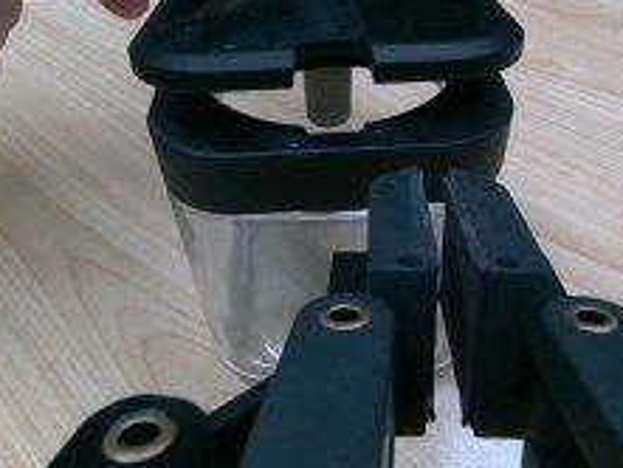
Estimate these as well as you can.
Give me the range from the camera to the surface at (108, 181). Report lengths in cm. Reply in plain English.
Measured from the camera, the surface at (108, 181) is 24.2 cm away.
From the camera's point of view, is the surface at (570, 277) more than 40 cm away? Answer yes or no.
No
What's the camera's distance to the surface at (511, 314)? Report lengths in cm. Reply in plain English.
Relative to the camera, the surface at (511, 314) sits at a depth of 7.3 cm.
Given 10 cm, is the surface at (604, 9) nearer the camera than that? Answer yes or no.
No
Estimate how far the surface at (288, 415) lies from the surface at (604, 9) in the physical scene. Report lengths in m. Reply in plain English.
The 3D distance between the surface at (604, 9) and the surface at (288, 415) comes to 0.344 m.
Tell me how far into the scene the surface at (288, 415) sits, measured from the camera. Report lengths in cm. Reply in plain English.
The camera sees the surface at (288, 415) at a depth of 5.8 cm.
